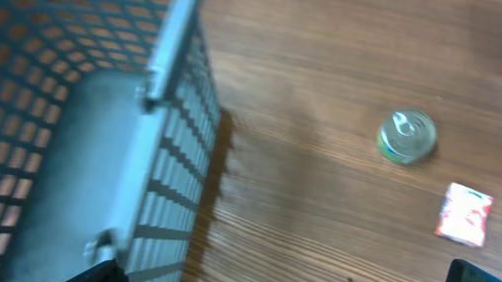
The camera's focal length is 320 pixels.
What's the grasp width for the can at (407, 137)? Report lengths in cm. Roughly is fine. 8 centimeters.
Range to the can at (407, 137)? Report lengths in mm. 453 millimeters.
